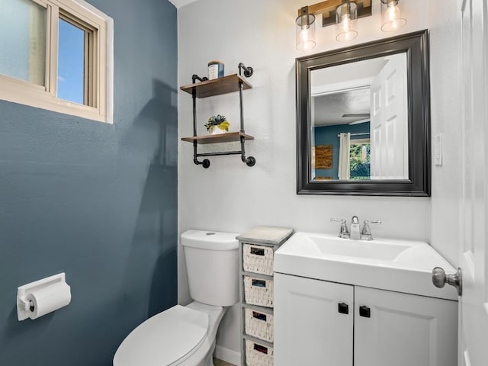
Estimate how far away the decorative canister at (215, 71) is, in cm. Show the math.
Opposite edges: (214, 60), (214, 79)
Actual span ≈ 11.5 cm
Apparent span = 79 − 60 = 19 px
Focal length ≈ 250 px
Distance = focal length × actual span ÷ apparent span = 250 × 11.5 ÷ 19 = 151.3 cm
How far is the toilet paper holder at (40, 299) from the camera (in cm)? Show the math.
Opposite edges: (16, 307), (70, 288)
Actual span ≈ 22.4 cm
Apparent span = √((70 − 16)² + (307 − 288)²) = 57 px
Distance = focal length × actual span ÷ apparent span = 250 × 22.4 ÷ 57 = 98.2 cm
